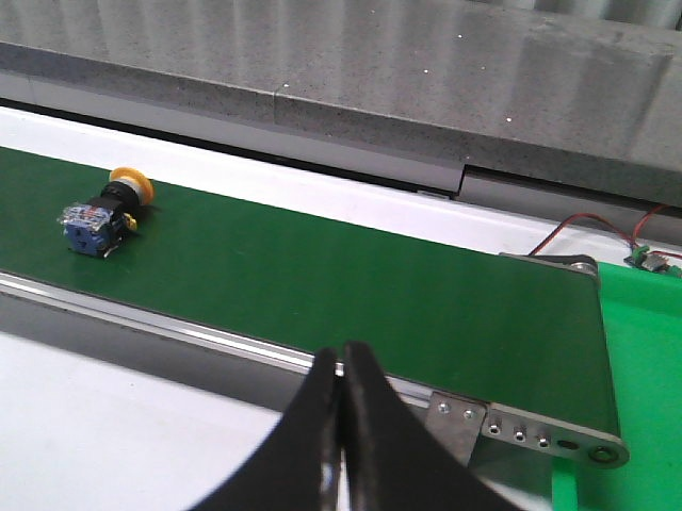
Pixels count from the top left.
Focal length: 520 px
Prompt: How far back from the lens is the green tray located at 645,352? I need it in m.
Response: 0.447 m

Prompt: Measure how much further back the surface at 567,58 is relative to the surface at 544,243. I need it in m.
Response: 0.251 m

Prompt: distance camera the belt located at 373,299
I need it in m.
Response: 0.381 m

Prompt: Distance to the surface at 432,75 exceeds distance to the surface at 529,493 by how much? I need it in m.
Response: 0.344 m

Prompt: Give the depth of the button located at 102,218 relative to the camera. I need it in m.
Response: 0.387 m

